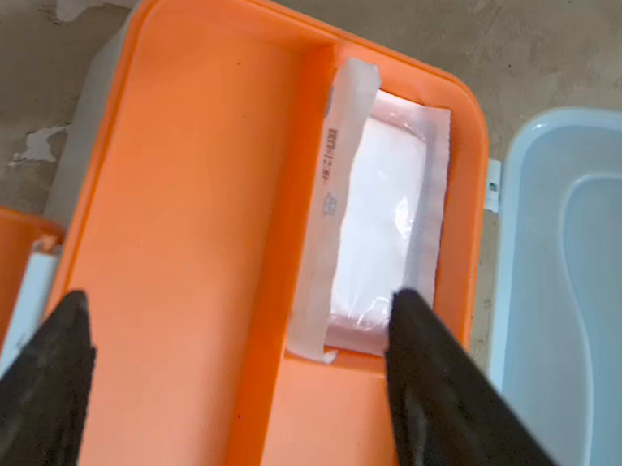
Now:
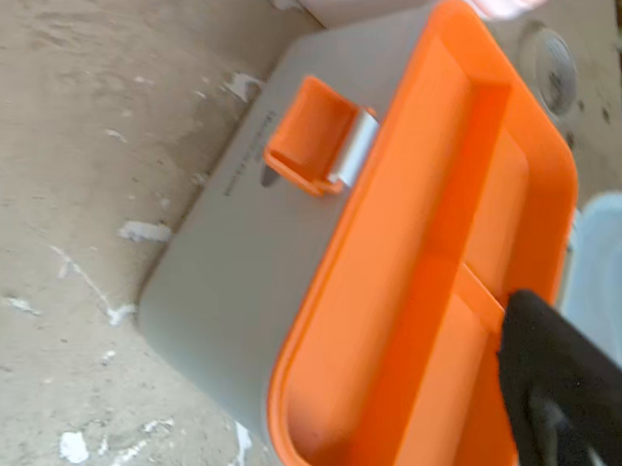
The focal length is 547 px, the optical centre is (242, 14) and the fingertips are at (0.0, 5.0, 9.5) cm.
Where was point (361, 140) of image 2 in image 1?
[31, 290]
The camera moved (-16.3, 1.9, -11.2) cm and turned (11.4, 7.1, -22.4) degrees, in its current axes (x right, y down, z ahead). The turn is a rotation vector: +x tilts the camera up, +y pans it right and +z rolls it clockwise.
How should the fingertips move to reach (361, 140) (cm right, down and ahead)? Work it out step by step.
Same point in image 1: (31, 290)
Lens distortion: small
Without the rotation = (31, 290) rotated by (-11.4, -7.1, 22.4) degrees = (-215, 326)
Shift in x = -215 - 361 = -576 px
Pixels from centre = -215 - 242 = -457 px
Depth = (focal length * move right - pixels from centre * move ahead) / shift = (547 * (-16.3) - (-457) * (-11.2)) / (-576) = (-8916.1 - 5118.4) / (-576) = -14034.5 / (-576) = 24.4 cm
Right of the camera ≈ 5.3 cm
Down from the camera ≈ 5.2 cm
From the fingertips = (right, down, depth) - fingertips = (5.3, 5.2, 24.4) - (0.0, 5.0, 9.5) = (5.3, 0.2, 14.9) cm
Between the fingers? no
